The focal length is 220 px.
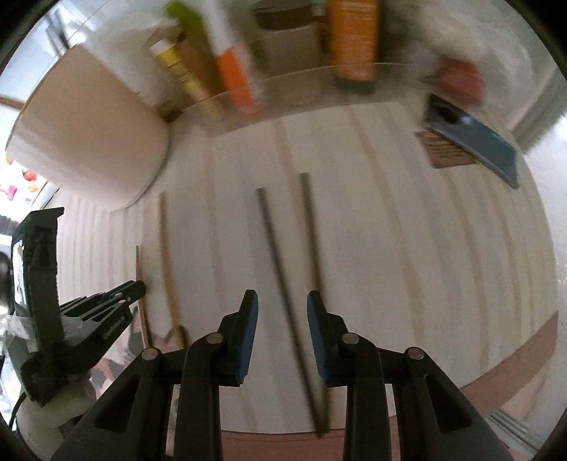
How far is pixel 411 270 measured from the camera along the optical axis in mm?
161

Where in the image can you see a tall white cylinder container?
(89, 142)

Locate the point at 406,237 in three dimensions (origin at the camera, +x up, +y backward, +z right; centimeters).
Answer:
(0.2, -16.8, 10.7)

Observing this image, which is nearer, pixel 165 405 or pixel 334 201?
pixel 165 405

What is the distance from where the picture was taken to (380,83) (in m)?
0.180

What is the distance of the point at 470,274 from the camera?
0.147 m

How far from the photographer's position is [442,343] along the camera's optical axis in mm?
139

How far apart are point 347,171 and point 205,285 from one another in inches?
6.72

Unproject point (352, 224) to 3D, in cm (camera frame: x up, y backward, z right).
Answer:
(1.3, -18.1, 5.8)

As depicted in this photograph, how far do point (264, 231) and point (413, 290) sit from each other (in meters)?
0.140

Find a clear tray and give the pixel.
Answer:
[301, 82]

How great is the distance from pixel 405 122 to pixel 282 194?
0.529 feet

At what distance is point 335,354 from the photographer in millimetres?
69

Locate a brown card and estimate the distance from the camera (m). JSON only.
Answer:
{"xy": [447, 153], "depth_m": 0.176}

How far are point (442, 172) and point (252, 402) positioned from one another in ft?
0.949

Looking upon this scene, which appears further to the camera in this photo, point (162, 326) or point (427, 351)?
point (162, 326)

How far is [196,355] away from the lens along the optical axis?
6.5cm

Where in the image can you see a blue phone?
[471, 142]

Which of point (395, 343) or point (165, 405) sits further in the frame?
point (395, 343)

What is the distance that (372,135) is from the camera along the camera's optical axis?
19.3cm

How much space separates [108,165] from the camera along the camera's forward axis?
18.4 cm
